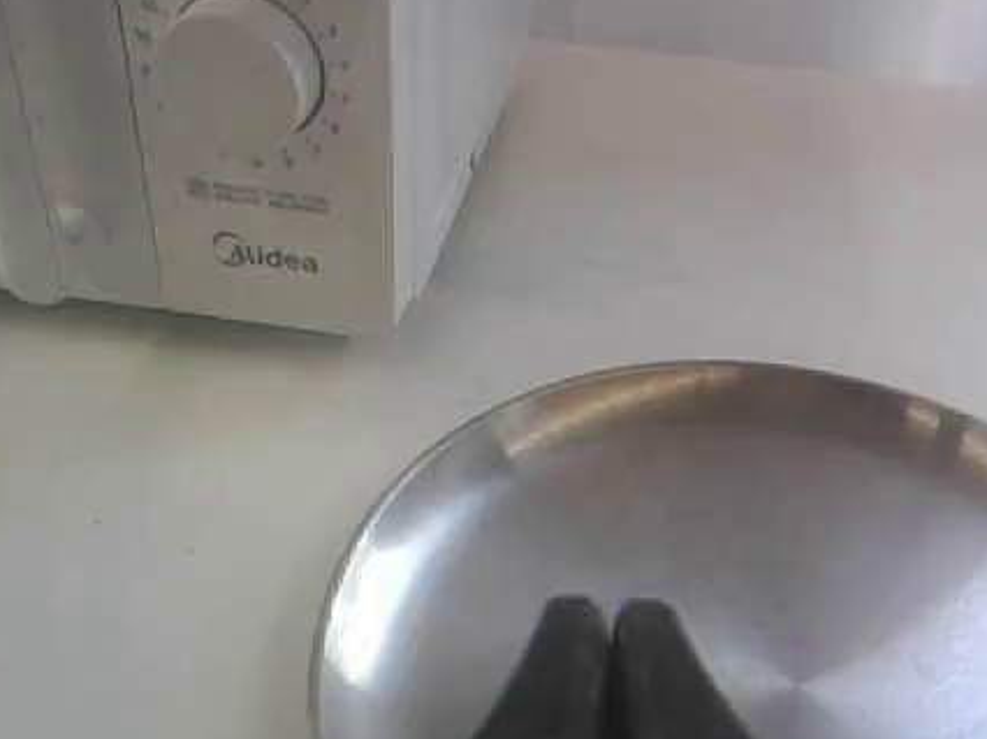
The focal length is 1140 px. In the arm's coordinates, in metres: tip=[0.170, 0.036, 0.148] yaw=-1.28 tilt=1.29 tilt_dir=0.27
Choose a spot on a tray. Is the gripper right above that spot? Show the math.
Tray: at (976, 642)
Spot straight below the gripper: below the image
Error right in the image ≈ 0.124 m
Error up in the image ≈ 0.143 m
Image right, in the arm's axes = (cos(yaw), sin(yaw)) = (cos(-1.28), sin(-1.28)) = (0.287, -0.958)
Image up, in the arm's axes = (-sin(yaw), cos(yaw)) = (0.958, 0.287)
Move = error right * image right + error up * image up = 0.124 * (0.287, -0.958) + 0.143 * (0.958, 0.287) = (0.173, -0.078) m
Target = tip + move = (0.170, 0.036) + (0.173, -0.078) = (0.343, -0.042) m
Length of the move = sqrt(0.173^2 + (-0.078)^2) = 0.190 m
Lined up (within 0.02 m)? 0.190 >= 0.02, so no
